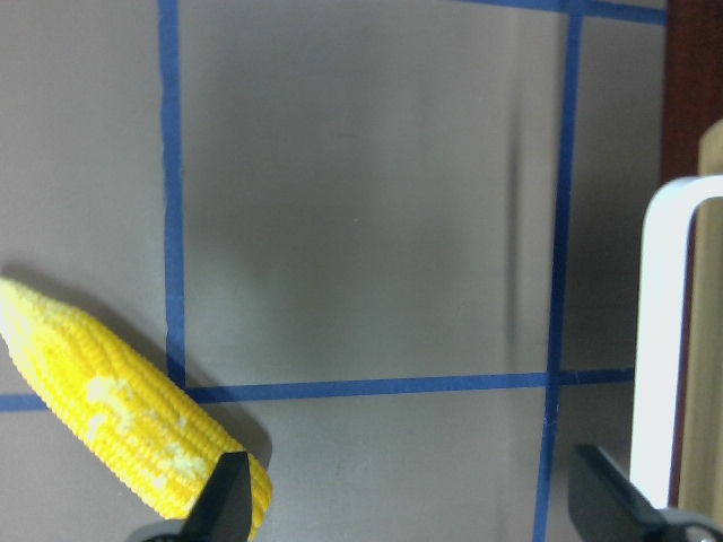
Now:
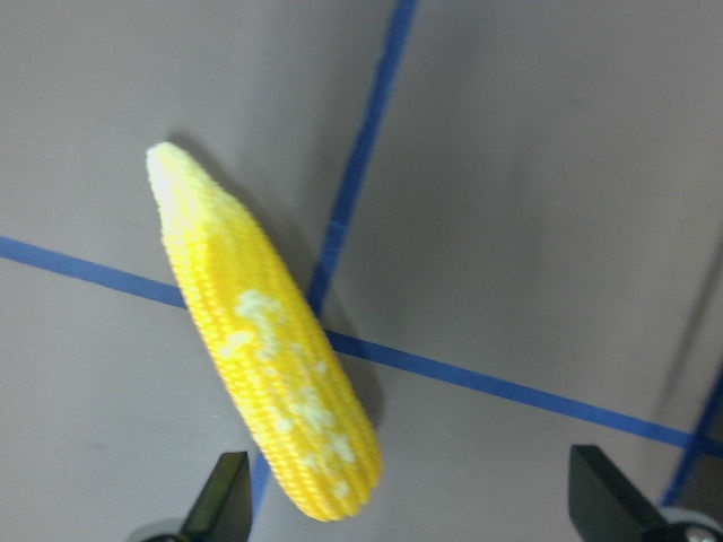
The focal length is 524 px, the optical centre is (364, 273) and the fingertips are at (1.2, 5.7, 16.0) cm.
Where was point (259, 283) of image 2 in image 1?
[102, 370]
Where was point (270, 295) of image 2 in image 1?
[115, 376]
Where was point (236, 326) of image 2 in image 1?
[91, 412]
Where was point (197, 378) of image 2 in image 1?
[88, 467]
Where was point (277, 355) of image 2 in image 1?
[136, 425]
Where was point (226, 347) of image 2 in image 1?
[89, 431]
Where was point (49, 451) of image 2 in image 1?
out of view
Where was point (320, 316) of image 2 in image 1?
[184, 378]
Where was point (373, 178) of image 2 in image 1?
[190, 250]
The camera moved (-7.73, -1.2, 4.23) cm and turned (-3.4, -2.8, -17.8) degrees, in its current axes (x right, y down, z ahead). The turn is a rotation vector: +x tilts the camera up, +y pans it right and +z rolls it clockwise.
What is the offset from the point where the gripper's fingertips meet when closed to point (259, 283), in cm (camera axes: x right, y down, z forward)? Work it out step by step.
Match in image 1: (102, 370)
Lens distortion: small
Corrected for the turn = (102, 370) rotated by (3.4, 2.8, 17.8) degrees = (122, 259)
Disparity in x = 122 - 259 = -137 px
Pixels from centre = 122 - 364 = -242 px
Depth = (focal length · move right - pixels from centre · move ahead) / disparity = (524 · (-7.73) - (-242) · 4.23) / (-137) = (-4050.52 - (-1023.66)) / (-137) = -3026.86 / (-137) = 22.1 cm
Right of the camera = (x - centre x) · depth / focal length = (259 - 364) · 22.1 / 524 = -4.4 cm
Down from the camera = (y - centre y) · depth / focal length = (283 - 273) · 22.1 / 524 = 0.4 cm
From the fingertips = (right, down, depth) - fingertips = (-4.4, 0.4, 22.1) - (1.2, 5.7, 16.0) = (-5.6, -5.3, 6.1) cm
Between the fingers? no
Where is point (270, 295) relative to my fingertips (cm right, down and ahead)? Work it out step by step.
Match in image 1: (115, 376)
Lens distortion: small
Corrected for the turn = (115, 376) rotated by (3.4, 2.8, 17.8) degrees = (132, 268)
Disparity in x = 132 - 270 = -138 px
Pixels from centre = 132 - 364 = -232 px
Depth = (focal length · move right - pixels from centre · move ahead) / disparity = (524 · (-7.73) - (-232) · 4.23) / (-138) = (-4050.52 - (-981.36)) / (-138) = -3069.16 / (-138) = 22.2 cm
Right of the camera = (x - centre x) · depth / focal length = (270 - 364) · 22.2 / 524 = -4.0 cm
Down from the camera = (y - centre y) · depth / focal length = (295 - 273) · 22.2 / 524 = 0.9 cm
From the fingertips = (right, down, depth) - fingertips = (-4.0, 0.9, 22.2) - (1.2, 5.7, 16.0) = (-5.2, -4.8, 6.2) cm
Between the fingers? no
